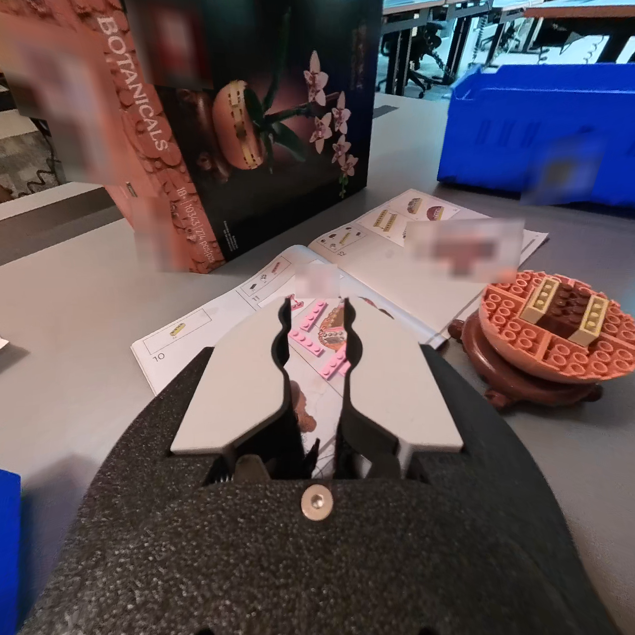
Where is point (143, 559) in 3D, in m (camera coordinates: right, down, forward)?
(-0.028, 0.039, 0.043)

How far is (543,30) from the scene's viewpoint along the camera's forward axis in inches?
49.73

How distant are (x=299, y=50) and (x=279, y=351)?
26.9 cm

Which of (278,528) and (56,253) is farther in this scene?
(56,253)

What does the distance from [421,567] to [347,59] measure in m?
0.361

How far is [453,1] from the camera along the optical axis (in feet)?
7.301

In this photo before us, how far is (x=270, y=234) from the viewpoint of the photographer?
313mm

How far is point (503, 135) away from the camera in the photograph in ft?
0.996

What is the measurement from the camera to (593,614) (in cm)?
4.0

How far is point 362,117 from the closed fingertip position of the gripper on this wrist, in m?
0.283

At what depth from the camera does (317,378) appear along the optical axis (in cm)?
19.7

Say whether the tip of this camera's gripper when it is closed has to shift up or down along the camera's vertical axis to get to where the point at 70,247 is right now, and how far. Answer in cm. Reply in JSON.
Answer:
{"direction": "up", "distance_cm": 7.7}

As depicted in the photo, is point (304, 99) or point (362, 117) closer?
point (304, 99)

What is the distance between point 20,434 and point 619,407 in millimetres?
401

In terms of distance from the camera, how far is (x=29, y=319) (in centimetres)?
24.9

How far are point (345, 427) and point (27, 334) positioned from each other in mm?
312

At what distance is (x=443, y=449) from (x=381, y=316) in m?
0.057

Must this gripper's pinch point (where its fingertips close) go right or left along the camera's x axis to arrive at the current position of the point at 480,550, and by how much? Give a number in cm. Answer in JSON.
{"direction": "right", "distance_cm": 2.6}

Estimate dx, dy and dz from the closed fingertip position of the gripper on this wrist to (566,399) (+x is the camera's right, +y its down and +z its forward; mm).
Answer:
(145, 57, 11)

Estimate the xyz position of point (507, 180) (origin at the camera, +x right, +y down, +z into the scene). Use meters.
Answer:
(0.239, -0.172, 0.334)

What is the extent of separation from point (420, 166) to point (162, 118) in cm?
37.8

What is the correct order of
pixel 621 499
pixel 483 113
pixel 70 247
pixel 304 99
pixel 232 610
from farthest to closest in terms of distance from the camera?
1. pixel 70 247
2. pixel 483 113
3. pixel 304 99
4. pixel 621 499
5. pixel 232 610

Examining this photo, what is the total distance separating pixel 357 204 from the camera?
1.178ft

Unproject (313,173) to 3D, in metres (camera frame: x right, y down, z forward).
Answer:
(-0.005, -0.165, 0.305)

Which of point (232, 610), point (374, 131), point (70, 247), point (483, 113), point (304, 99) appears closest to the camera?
point (232, 610)

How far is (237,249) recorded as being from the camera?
29.2cm

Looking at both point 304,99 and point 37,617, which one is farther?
point 304,99
